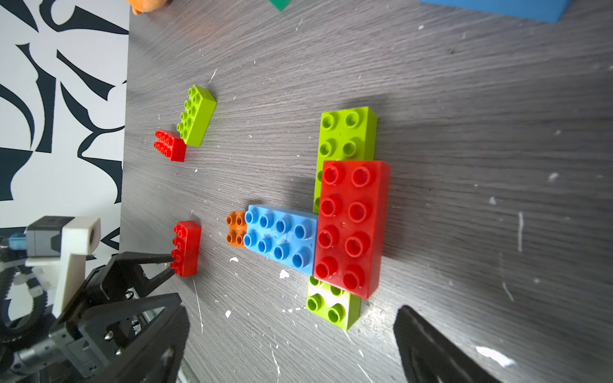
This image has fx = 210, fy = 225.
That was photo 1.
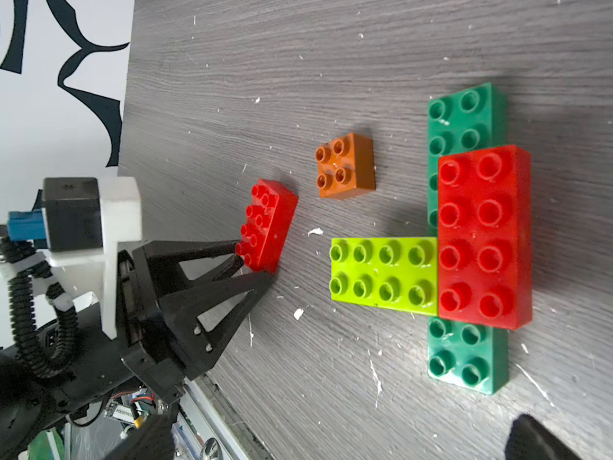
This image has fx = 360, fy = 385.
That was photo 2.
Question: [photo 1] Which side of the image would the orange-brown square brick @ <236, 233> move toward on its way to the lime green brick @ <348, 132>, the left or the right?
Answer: Right

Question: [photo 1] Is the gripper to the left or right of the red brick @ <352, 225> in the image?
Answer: Left

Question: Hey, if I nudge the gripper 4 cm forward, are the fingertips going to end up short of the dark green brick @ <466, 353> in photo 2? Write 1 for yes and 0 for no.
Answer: 1

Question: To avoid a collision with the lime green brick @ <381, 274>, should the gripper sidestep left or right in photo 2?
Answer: Left

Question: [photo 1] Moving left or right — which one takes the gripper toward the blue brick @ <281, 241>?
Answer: Left

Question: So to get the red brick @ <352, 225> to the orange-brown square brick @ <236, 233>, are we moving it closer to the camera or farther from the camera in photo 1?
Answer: Farther

